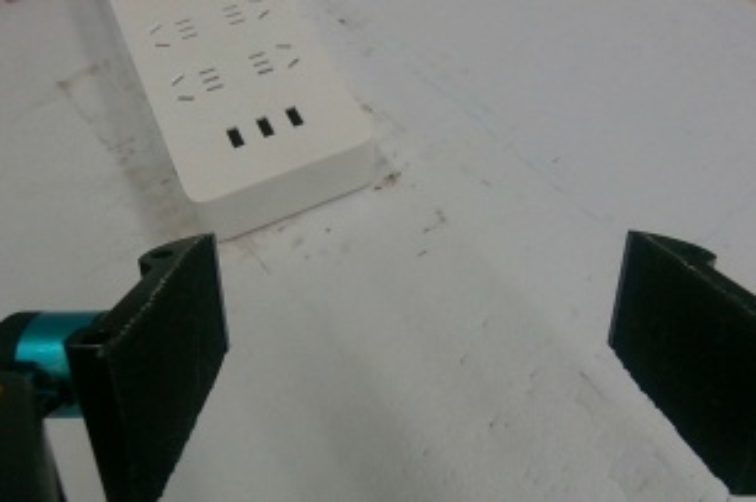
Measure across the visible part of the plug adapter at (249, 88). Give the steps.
Real size ≈ 8.2 cm
Opposite edges: (158, 125), (322, 59)
Size in pixels = √((322 − 158)² + (125 − 59)²) = 177 px
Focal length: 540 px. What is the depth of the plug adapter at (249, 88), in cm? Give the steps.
Distance = focal length × real size / size in pixels = 540 × 8.2 / 177 = 25.0 cm
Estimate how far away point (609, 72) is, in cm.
29.4
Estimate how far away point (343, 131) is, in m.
0.233
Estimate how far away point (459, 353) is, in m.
0.216
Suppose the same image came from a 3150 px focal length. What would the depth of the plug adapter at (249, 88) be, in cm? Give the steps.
Distance = focal length × real size / size in pixels = 3150 × 8.2 / 177 = 145.9 cm
